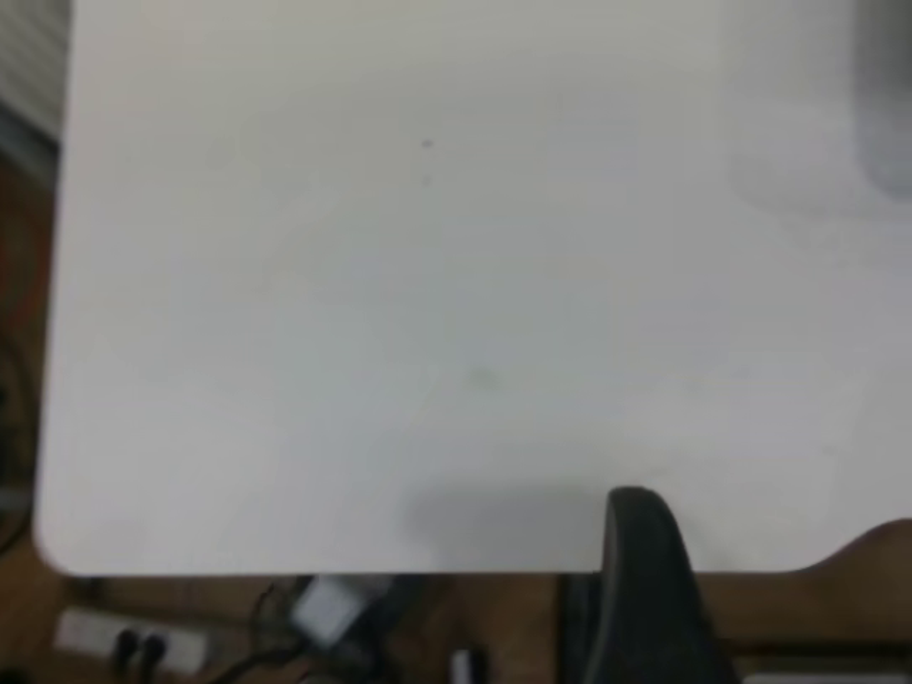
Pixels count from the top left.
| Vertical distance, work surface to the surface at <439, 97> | 0.00 metres |
